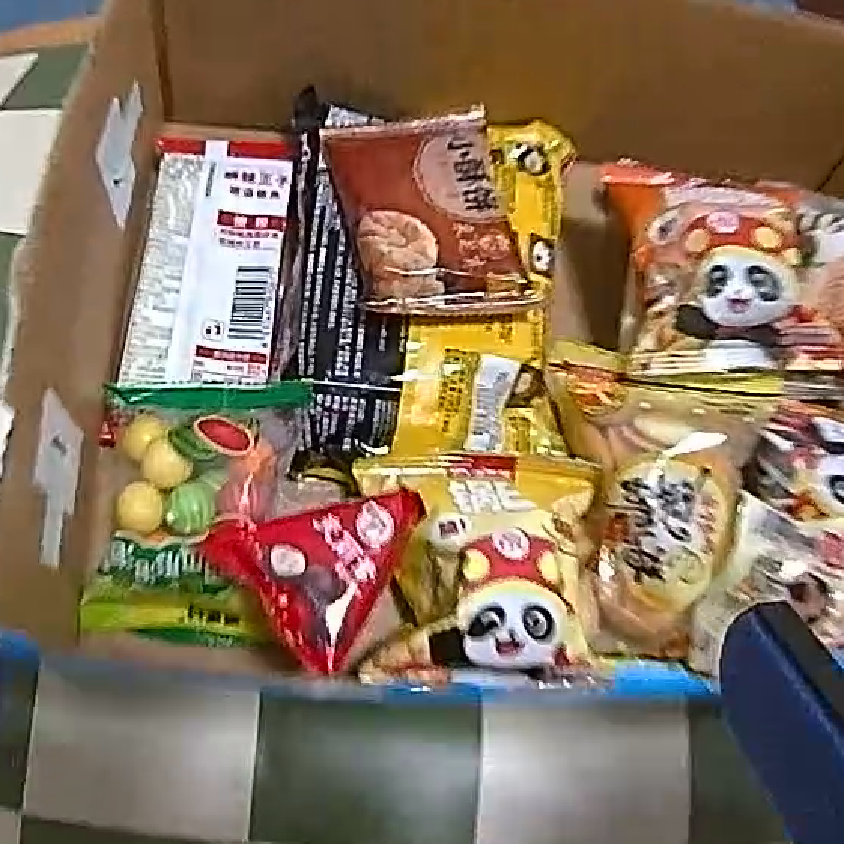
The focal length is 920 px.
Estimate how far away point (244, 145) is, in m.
0.393
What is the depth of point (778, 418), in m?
0.336
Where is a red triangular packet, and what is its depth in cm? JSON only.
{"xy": [330, 564], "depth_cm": 27.6}
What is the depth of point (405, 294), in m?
0.329
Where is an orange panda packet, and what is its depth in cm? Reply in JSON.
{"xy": [727, 264], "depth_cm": 31.4}
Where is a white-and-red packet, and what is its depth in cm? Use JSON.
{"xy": [208, 264], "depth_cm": 36.8}
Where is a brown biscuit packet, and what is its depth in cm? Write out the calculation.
Location: (426, 212)
Edges: (351, 237), (500, 194)
Apparent size = √((500 - 351)² + (237 - 194)²) = 155 px
Actual size ≈ 6.0 cm
Depth = focal length · actual size / apparent size = 920 · 6.0 / 155 = 35.6 cm
